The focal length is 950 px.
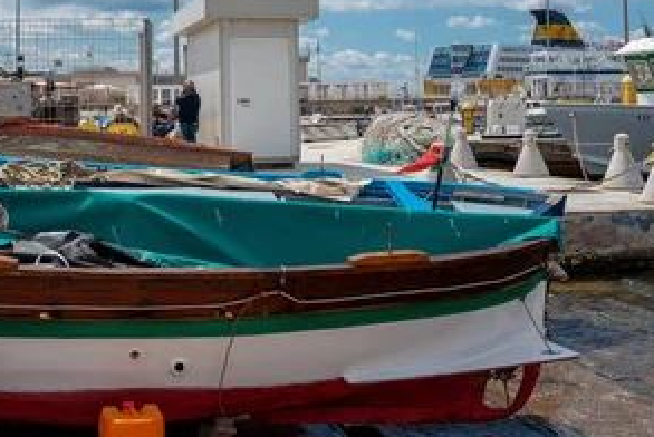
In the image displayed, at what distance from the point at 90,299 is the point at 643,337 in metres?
6.40

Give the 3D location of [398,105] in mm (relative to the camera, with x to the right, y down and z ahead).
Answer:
(4861, -7868, 66930)

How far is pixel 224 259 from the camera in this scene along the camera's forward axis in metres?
5.50

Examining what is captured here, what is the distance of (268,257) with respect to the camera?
558 centimetres

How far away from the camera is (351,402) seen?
5110 mm

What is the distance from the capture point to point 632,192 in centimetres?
1462

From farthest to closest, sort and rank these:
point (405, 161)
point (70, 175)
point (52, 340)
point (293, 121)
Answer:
point (405, 161), point (293, 121), point (70, 175), point (52, 340)

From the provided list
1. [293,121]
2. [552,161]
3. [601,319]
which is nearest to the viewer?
[601,319]

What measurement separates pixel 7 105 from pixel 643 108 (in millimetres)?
19680

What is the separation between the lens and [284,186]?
744 centimetres

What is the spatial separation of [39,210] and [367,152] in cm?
1623

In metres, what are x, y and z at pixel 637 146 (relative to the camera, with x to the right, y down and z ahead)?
(8.33, -2.01, 27.16)

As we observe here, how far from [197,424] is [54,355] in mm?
1156

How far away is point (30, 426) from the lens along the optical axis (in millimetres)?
5086

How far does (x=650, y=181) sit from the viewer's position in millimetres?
13233

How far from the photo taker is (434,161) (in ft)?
44.3

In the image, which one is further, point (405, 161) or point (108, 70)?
point (405, 161)

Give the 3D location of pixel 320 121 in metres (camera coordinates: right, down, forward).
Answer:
(-0.35, -4.59, 44.95)

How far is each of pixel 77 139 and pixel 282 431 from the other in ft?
17.0

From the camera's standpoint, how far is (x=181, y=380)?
4.57 meters

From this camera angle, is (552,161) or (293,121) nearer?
(293,121)

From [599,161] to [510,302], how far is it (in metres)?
22.5

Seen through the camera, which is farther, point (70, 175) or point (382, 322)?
point (70, 175)
